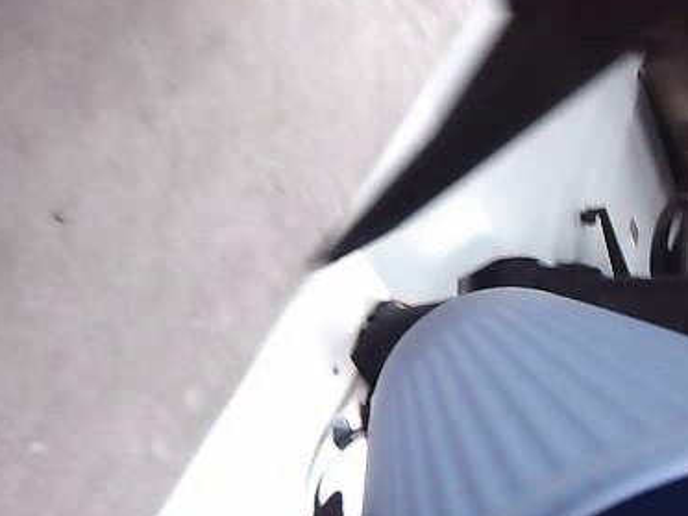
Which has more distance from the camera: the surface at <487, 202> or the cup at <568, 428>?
surface at <487, 202>
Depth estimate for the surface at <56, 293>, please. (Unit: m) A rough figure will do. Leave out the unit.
0.35
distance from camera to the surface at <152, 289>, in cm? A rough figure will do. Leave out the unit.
39
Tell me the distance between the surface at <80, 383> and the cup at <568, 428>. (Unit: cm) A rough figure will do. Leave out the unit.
31
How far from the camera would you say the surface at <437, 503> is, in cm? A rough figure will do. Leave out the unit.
8
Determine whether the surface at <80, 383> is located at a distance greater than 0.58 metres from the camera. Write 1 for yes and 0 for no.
0
